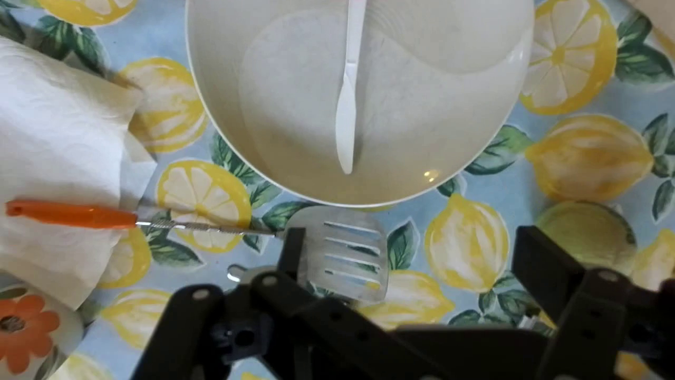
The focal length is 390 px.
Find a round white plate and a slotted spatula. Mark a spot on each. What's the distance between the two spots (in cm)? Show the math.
Round white plate: pixel (448, 115), depth ≈ 27.9 cm
Slotted spatula: pixel (343, 253), depth ≈ 30.6 cm
Offset in the image plane ≈ 12.9 cm
Depth offset = 30.6 − 27.9 = 2.7 cm
Straight-line distance = √(offset in the image plane² + depth offset²) = √(12.9² + 2.7²) = 13.2 cm
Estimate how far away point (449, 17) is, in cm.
26.2
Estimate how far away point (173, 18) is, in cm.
27.1
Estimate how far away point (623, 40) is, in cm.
27.2
